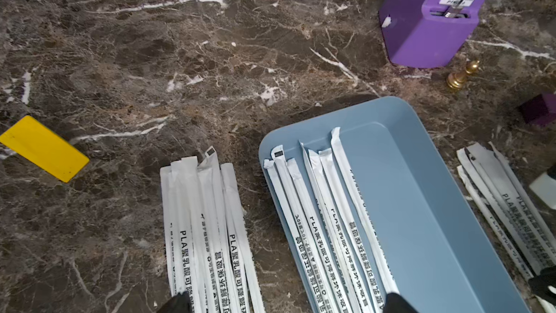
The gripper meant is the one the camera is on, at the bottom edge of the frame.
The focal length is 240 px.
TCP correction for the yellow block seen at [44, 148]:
22 centimeters left, 0 centimeters up.
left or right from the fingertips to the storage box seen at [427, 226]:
Right.
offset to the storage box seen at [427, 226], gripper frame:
16 centimeters right, 9 centimeters down, 15 centimeters forward.
